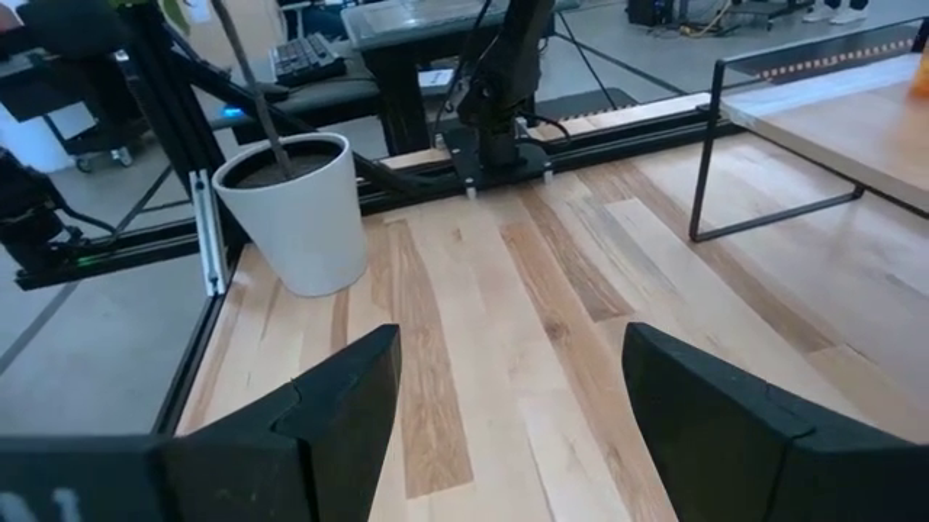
Q1. How far forward until the jaws are level with the small orange bottle at (921, 86)?
A1. ~286 mm

Q2. Gripper-to-small orange bottle at (921, 86) alignment offset, please.
A2. right by 338 mm / up by 58 mm

Q3. What is the depth gap between the gripper fingertips and the white pot at (298, 215), along the approach direction only?
A3. ~334 mm

Q4. What's the sideways correction so the jaws line up with the white pot at (298, 215)?
A4. left by 173 mm

